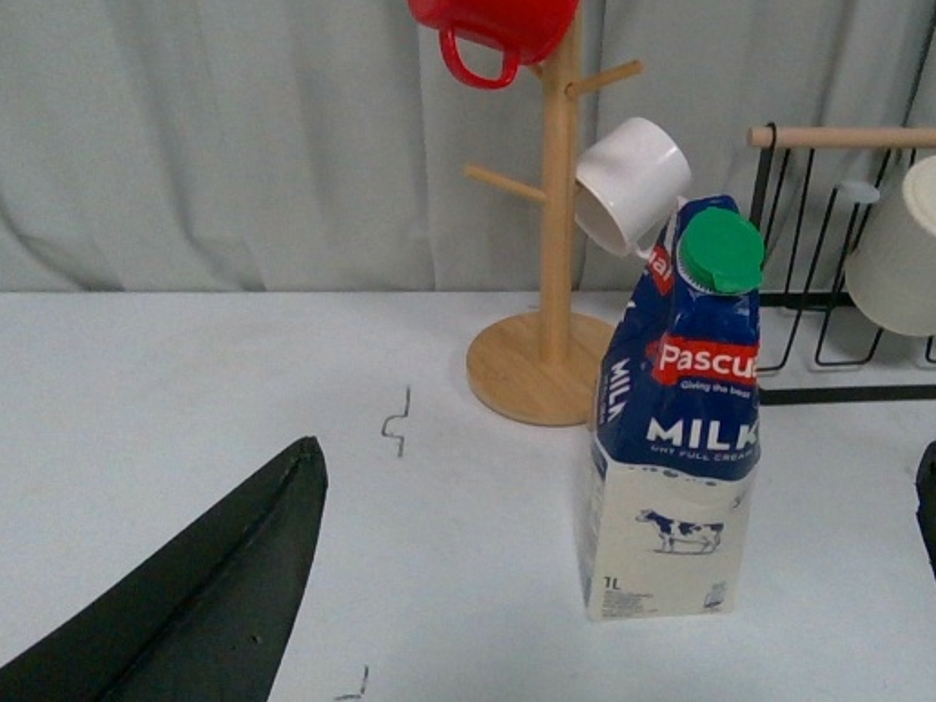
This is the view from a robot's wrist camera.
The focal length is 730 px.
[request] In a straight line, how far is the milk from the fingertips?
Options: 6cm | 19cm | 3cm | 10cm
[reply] 19cm
